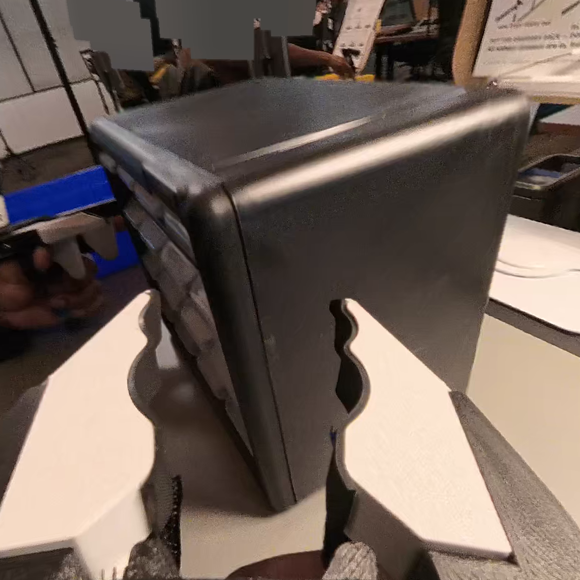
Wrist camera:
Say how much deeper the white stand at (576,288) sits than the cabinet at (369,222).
24 cm.
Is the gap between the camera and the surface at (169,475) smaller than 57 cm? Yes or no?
Yes.
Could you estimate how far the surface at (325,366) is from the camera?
20 cm.
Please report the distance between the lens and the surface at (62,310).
42 cm.
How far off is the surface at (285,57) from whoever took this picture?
213 cm.
